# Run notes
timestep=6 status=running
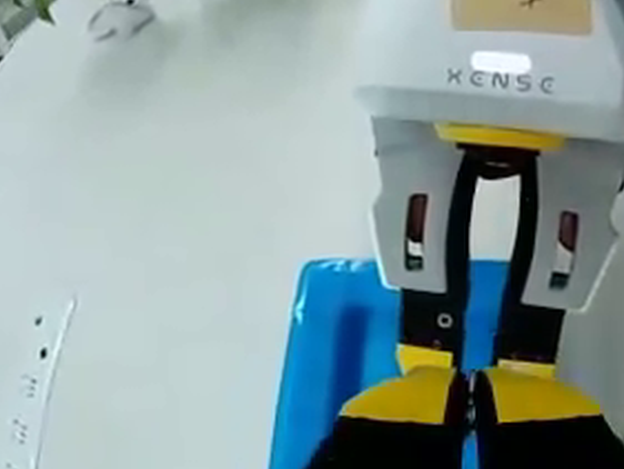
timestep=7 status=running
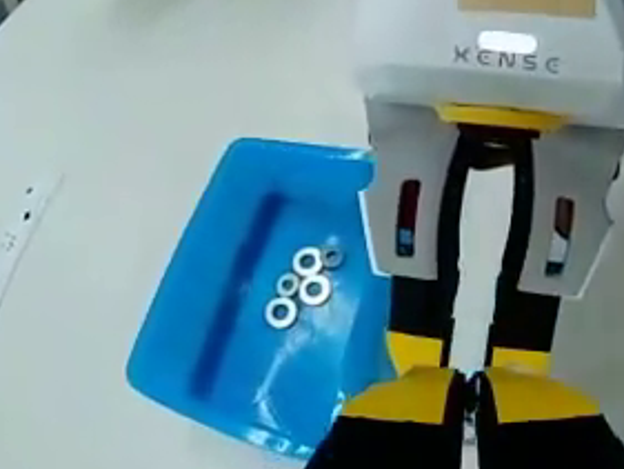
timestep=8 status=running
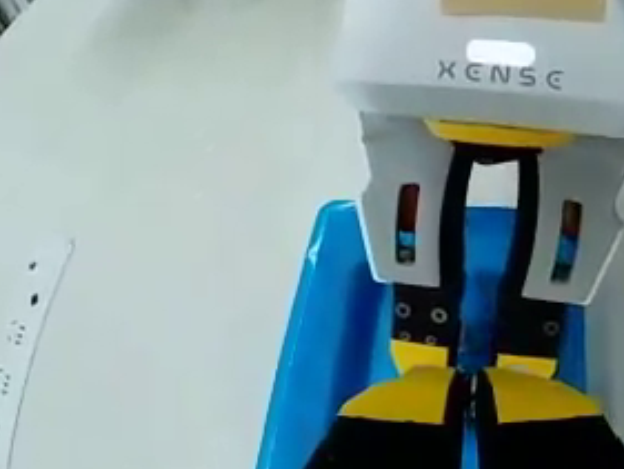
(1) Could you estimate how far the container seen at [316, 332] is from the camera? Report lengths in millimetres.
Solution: 212 mm
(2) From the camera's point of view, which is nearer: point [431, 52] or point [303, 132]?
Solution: Point [431, 52]
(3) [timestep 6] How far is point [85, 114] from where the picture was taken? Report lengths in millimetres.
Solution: 524 mm
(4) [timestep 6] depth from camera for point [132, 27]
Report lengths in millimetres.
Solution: 609 mm
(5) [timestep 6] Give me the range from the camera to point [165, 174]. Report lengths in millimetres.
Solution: 410 mm
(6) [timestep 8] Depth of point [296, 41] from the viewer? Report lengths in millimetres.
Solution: 399 mm
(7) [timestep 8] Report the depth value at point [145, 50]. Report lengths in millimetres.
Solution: 477 mm
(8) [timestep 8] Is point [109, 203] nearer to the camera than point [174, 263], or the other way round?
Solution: Point [174, 263]
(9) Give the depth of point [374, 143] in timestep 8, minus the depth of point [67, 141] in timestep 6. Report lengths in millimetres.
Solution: -363 mm
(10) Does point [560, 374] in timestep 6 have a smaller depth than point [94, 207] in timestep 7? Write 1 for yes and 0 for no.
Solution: 1
